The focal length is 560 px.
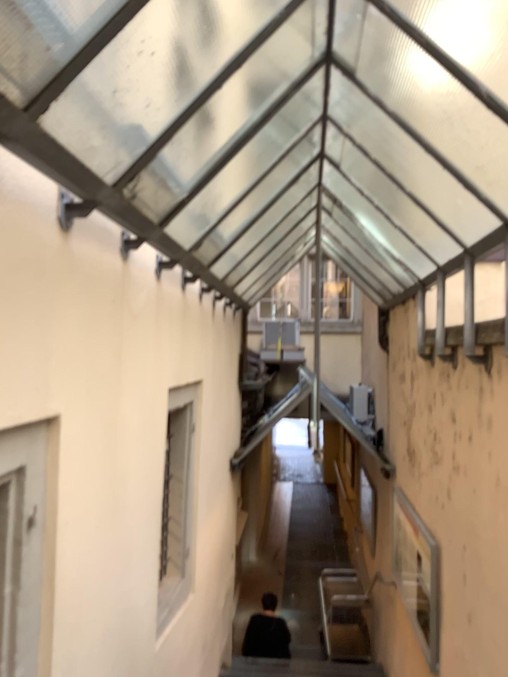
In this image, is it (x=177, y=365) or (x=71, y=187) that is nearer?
(x=71, y=187)

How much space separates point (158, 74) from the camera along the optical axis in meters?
1.61

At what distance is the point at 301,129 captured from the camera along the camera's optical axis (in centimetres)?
303

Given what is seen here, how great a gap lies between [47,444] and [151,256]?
1298 mm

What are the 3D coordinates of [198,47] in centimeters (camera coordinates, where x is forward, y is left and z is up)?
(171, 17, 89)

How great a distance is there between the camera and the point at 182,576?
170 inches

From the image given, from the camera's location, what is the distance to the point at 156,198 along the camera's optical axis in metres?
2.28

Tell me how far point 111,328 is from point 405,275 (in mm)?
2489

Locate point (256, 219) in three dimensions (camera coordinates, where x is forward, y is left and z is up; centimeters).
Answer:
(367, -1, 77)

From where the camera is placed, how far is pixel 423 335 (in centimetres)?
414

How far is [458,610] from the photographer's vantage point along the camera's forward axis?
3.35m

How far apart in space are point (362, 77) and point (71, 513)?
2.12 meters

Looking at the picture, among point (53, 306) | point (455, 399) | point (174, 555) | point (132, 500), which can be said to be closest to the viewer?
point (53, 306)

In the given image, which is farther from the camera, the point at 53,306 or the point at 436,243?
the point at 436,243

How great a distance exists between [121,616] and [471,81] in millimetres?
2693

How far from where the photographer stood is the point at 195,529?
4.68 meters

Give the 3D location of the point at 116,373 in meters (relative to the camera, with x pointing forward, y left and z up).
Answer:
(2.56, 0.64, -0.17)

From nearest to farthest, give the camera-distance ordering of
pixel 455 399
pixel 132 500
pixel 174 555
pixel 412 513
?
pixel 132 500 → pixel 455 399 → pixel 174 555 → pixel 412 513

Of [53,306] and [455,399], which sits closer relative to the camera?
[53,306]

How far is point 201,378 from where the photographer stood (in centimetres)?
449

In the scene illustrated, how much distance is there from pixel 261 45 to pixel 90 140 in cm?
74

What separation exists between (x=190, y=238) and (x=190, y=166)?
2.60ft

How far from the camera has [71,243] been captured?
1.99 m
